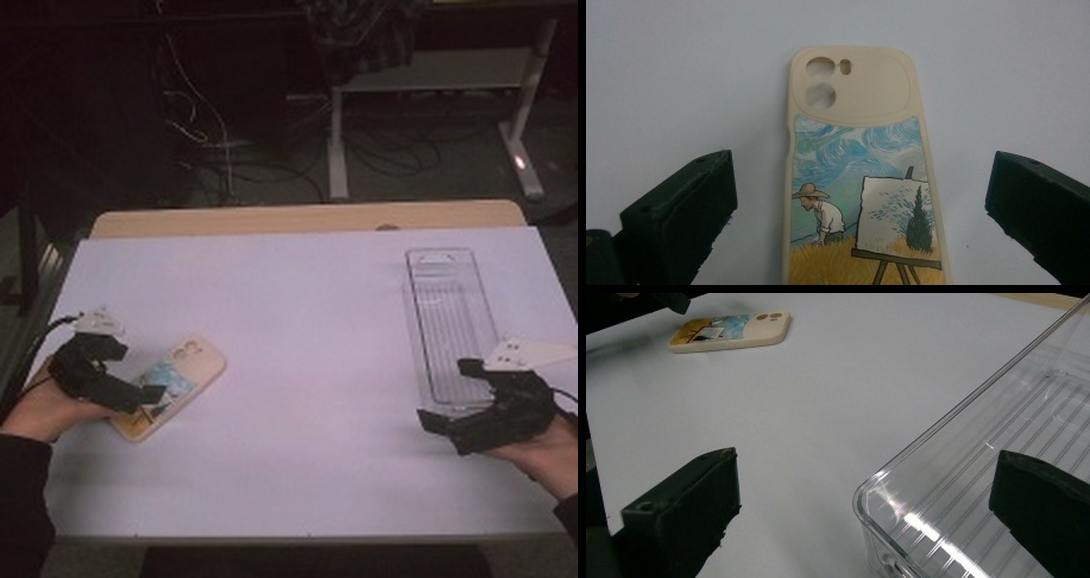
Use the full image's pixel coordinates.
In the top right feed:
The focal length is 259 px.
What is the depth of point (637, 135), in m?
0.152
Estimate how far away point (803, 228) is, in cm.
12.7
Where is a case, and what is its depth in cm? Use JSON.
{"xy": [856, 172], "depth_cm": 14.0}
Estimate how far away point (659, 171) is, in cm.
14.5
